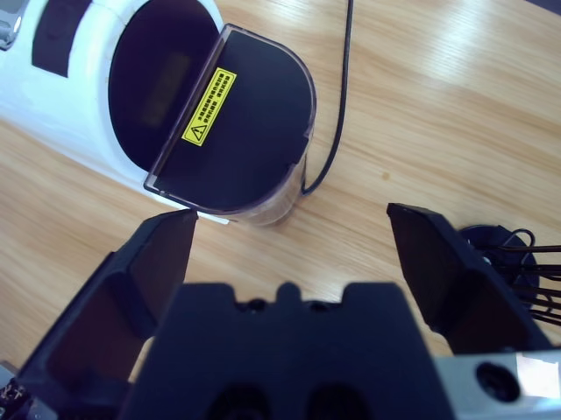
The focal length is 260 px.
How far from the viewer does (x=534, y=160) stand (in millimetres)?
291

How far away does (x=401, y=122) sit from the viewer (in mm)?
305

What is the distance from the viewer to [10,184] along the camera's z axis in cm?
32.8

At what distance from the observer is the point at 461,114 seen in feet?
0.991

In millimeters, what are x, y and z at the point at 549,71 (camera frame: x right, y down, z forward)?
(318, -185, 301)

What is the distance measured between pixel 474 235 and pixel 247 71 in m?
0.278

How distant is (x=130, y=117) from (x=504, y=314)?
15.5 cm

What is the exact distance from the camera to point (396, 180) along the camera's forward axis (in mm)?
299

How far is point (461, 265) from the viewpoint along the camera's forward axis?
0.245ft

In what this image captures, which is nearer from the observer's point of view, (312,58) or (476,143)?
(476,143)

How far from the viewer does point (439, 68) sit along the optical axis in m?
0.309

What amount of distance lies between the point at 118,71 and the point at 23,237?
1.155ft

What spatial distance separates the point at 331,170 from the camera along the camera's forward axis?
1.000ft

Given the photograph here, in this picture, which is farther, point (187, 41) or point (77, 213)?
point (77, 213)

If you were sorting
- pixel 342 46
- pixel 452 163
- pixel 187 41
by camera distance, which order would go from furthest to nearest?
1. pixel 342 46
2. pixel 452 163
3. pixel 187 41

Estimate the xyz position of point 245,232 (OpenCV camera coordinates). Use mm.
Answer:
(-49, 12, 303)

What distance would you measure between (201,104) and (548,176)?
0.374m

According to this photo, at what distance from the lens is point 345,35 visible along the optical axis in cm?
31.8

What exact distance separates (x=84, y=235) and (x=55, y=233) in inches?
1.56

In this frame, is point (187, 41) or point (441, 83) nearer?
point (187, 41)

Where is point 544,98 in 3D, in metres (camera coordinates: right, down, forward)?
(0.306, -0.148, 0.298)

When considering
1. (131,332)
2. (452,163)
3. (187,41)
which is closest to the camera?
(131,332)
